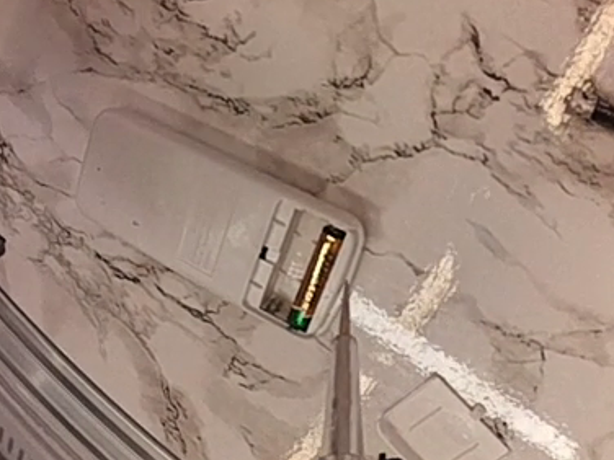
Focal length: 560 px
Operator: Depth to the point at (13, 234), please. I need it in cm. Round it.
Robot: 30 cm
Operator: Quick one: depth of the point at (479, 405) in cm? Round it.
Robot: 21 cm
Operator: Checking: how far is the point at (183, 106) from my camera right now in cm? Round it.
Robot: 24 cm
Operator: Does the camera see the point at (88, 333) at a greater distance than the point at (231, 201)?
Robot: yes
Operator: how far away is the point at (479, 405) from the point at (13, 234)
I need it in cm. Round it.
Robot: 26 cm
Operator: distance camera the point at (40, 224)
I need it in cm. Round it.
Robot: 29 cm
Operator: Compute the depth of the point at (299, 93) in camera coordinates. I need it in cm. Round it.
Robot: 22 cm
